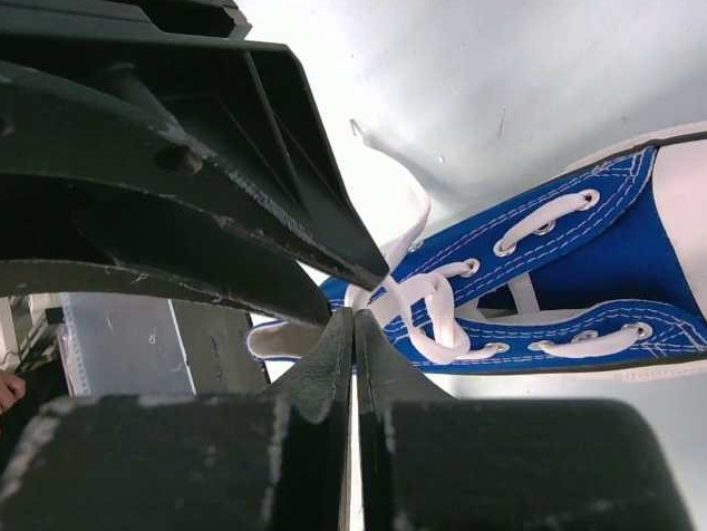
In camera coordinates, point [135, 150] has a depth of 8.6 centimeters.
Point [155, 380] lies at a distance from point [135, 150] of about 49.1 centimeters.
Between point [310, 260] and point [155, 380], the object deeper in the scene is point [155, 380].
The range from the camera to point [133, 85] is 8.9 centimeters.
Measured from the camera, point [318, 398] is 7.5 centimeters away.
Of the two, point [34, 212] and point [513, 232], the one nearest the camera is point [34, 212].
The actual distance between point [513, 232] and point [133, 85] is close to 13.4 centimeters.
